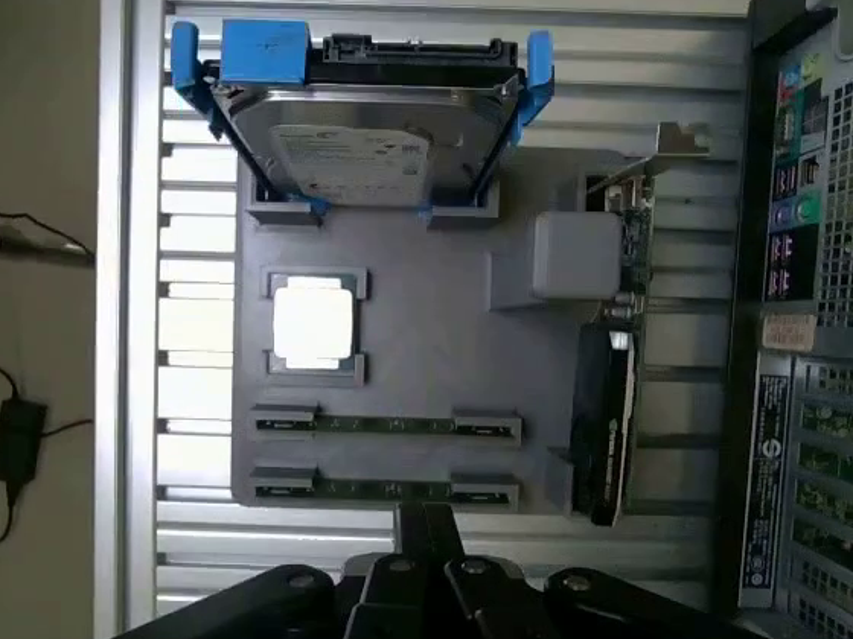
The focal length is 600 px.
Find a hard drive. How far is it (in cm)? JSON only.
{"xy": [352, 120], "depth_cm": 20.5}
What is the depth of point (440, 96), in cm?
18.8
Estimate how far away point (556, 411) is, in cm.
33.4
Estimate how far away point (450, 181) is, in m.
0.277
